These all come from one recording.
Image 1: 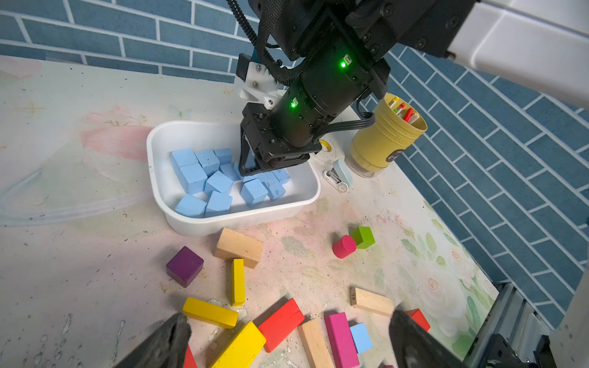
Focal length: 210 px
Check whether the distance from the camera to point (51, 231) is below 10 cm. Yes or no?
No.
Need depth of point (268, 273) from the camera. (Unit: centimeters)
29.9 cm.
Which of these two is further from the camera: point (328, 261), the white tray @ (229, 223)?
Point (328, 261).
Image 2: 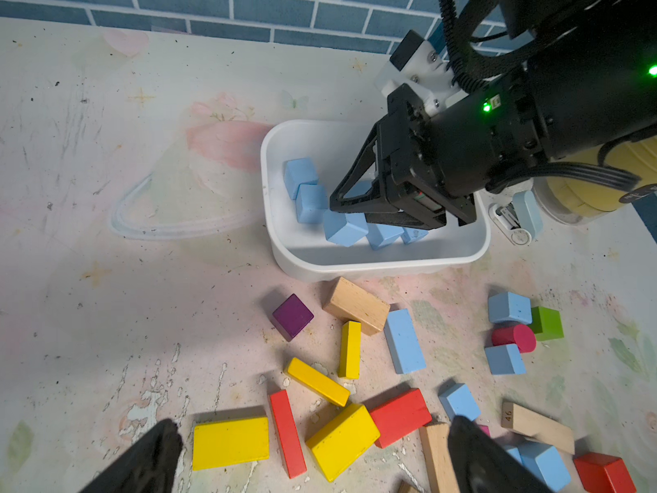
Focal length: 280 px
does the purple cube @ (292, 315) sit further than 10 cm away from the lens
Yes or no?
Yes.
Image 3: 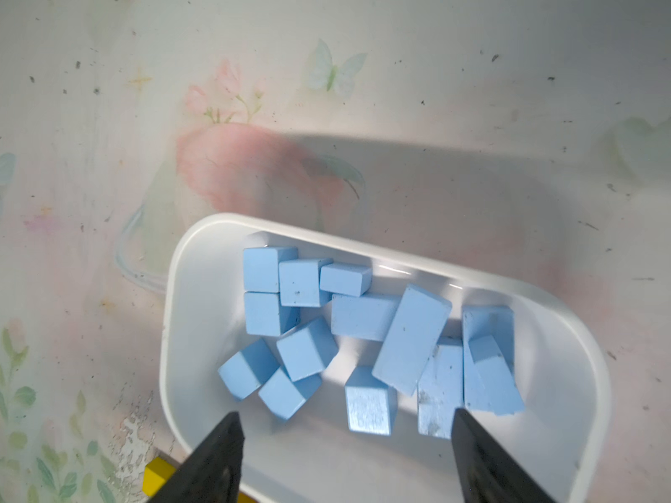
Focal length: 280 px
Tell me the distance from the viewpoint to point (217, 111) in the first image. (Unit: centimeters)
44.2 cm.
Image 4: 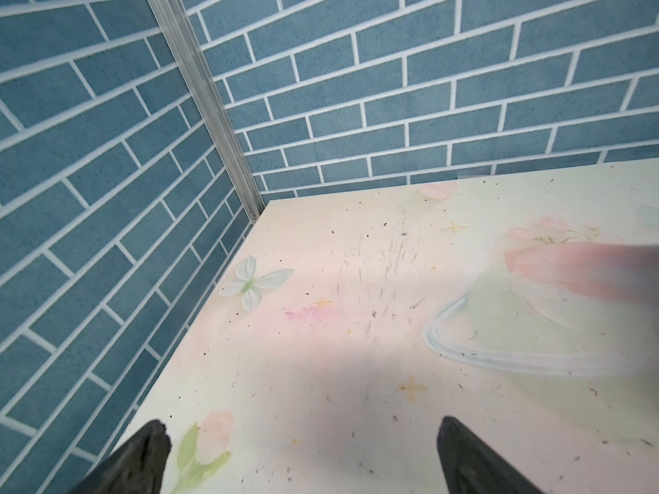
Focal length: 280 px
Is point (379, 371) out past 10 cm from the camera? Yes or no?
Yes.
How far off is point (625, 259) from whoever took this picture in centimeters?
29.8 cm.
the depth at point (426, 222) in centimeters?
40.5 cm.
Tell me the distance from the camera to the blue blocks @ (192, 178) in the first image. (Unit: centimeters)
29.8 cm.
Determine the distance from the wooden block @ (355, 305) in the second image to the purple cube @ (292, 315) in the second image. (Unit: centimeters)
6.4 cm.
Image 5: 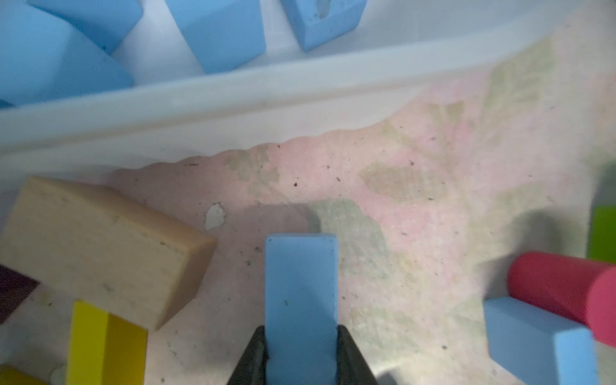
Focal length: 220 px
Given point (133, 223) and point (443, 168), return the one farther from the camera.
Point (443, 168).
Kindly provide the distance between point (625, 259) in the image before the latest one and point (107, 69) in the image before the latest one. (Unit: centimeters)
59.5 cm.
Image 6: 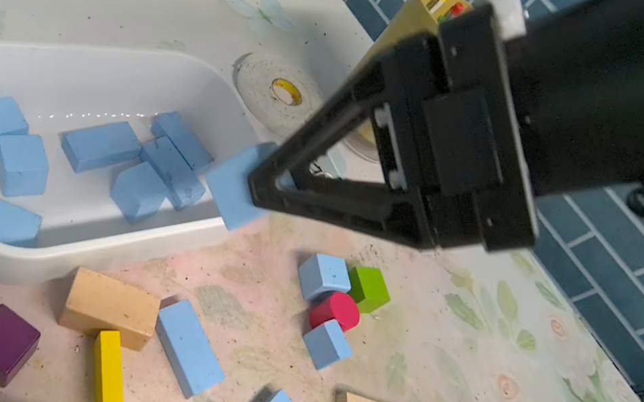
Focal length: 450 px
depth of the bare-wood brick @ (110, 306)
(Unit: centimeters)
26.7 cm.
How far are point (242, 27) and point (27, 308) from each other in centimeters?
43.7 cm.
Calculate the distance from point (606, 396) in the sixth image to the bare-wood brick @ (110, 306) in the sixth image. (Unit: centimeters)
59.7 cm.
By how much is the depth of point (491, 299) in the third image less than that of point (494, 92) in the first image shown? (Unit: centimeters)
32.3 cm.
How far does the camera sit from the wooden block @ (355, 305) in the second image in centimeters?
27.6 cm.
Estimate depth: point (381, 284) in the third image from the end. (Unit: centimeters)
33.7 cm.
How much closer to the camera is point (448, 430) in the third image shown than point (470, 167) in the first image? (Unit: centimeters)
38.6 cm.
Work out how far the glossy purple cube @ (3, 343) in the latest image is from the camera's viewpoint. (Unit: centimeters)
21.7 cm.
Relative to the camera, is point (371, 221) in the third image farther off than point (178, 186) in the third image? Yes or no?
No.
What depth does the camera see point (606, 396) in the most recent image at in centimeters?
62.7 cm.
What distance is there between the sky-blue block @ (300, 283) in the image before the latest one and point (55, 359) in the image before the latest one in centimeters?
11.4 cm.
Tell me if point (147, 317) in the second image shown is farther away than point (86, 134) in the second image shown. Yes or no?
No.
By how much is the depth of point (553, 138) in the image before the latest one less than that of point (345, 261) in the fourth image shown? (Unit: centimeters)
27.4 cm.
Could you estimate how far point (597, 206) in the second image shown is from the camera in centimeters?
40.9 cm.
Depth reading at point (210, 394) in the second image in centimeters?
23.5 cm.
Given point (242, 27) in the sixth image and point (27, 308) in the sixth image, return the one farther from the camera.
Point (242, 27) in the sixth image.
